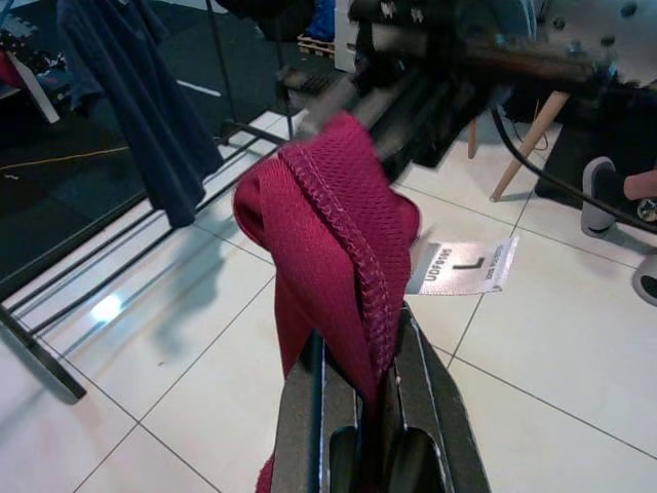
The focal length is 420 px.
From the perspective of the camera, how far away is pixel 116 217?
1410 mm

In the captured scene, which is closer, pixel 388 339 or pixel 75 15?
pixel 388 339

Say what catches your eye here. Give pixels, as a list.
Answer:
- white size label (459, 270)

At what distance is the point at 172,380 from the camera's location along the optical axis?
39.72 inches

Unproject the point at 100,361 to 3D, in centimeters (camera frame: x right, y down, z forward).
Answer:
(-58.4, 29.3, 104.2)

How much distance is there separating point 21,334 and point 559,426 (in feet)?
4.11

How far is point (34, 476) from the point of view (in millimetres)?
888

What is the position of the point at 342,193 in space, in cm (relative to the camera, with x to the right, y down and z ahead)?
(0.2, -1.0, 8.5)

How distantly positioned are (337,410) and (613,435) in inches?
45.22

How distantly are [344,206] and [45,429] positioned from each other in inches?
45.76

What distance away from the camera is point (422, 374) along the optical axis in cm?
7.2

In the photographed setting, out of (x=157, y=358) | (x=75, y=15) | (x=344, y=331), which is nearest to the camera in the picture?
(x=344, y=331)

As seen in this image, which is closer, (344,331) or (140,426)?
(344,331)

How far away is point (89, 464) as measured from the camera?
0.90 metres

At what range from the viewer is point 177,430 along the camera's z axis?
94.0cm

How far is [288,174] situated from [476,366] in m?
1.08

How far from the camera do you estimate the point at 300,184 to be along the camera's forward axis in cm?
8.7

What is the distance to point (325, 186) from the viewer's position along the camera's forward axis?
0.279 ft
